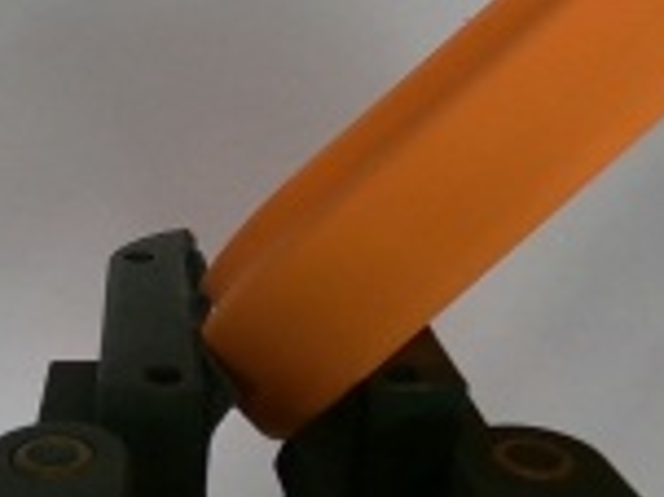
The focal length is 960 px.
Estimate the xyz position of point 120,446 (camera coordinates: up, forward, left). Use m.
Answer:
(-0.016, 0.074, 0.017)

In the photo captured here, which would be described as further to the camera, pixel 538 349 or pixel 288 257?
pixel 538 349

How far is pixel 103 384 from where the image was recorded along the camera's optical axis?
3.15 inches

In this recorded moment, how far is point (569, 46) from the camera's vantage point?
0.08 metres

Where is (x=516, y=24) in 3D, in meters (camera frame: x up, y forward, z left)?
(0.019, 0.086, -0.015)

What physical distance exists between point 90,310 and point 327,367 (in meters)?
0.14

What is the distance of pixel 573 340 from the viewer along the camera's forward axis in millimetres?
271

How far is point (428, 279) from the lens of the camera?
8.5 centimetres

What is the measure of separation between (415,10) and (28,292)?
0.12 metres

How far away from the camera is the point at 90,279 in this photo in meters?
0.22

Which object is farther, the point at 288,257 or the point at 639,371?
the point at 639,371

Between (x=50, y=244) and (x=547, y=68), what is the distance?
0.15m

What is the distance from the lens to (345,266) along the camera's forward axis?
84 mm

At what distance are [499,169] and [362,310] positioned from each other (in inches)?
0.64

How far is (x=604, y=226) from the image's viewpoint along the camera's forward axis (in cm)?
27.5

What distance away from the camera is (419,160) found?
83 mm

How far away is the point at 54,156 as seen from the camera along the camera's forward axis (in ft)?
0.70

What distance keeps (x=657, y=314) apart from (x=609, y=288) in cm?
1.8

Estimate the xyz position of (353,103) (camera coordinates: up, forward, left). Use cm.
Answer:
(3.6, 24.5, -0.4)
